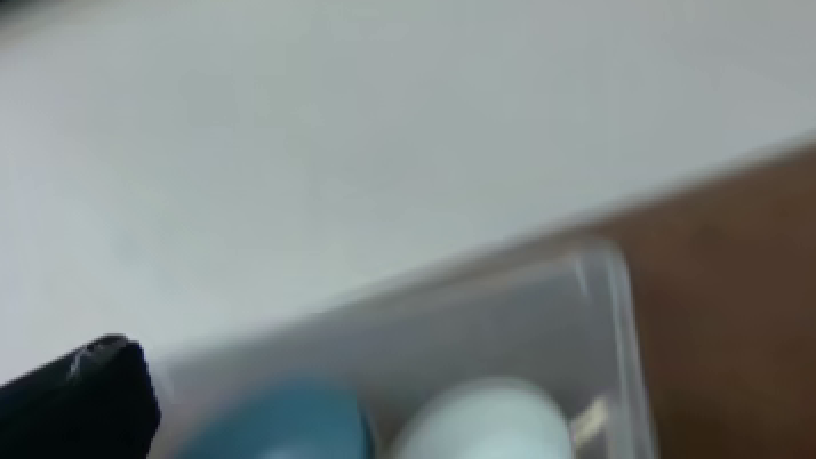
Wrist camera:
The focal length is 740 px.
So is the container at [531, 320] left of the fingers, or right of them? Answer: Right.
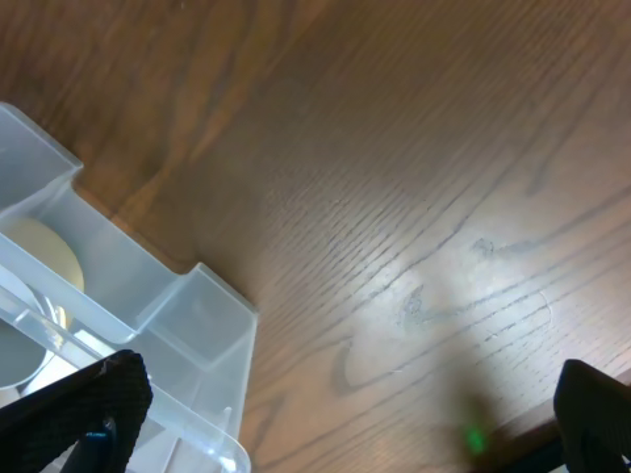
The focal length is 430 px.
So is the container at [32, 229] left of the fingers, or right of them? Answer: Left.
